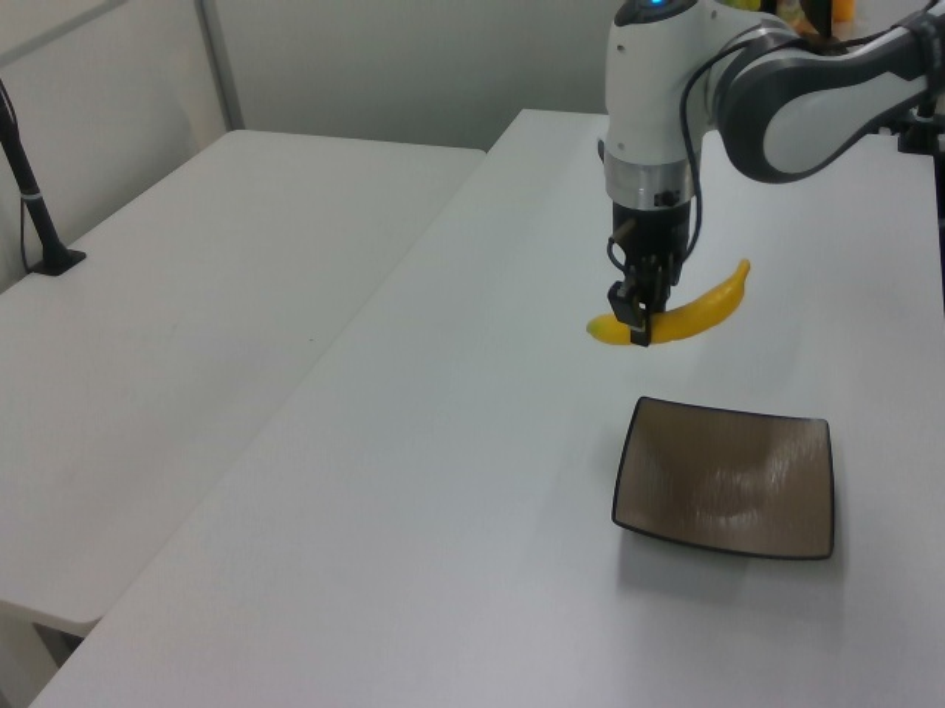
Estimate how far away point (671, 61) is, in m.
0.74
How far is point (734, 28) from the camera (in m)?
0.76
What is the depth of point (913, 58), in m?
0.69
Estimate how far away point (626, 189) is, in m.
0.83
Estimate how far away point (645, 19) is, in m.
0.74
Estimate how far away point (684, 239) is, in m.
0.88
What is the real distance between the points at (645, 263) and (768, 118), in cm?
21.9
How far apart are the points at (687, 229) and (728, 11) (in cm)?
20.5
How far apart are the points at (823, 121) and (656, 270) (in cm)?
24.3
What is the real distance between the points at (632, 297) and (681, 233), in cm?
7.6
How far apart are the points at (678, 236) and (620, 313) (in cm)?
10.1
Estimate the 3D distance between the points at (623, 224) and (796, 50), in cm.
22.0
